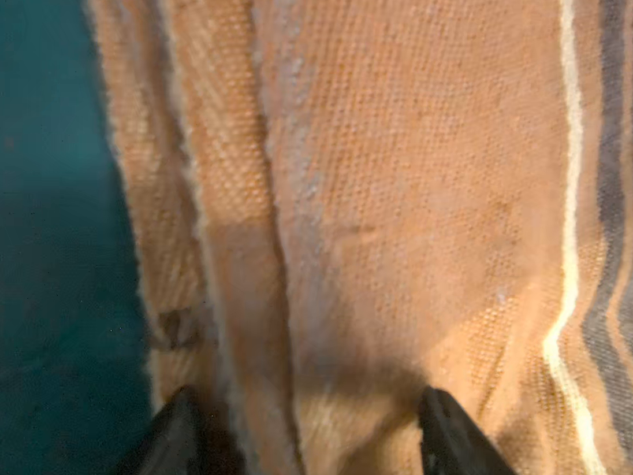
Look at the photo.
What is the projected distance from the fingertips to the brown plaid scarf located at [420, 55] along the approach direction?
2.7 cm

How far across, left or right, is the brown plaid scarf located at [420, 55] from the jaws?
right: 2.3 cm

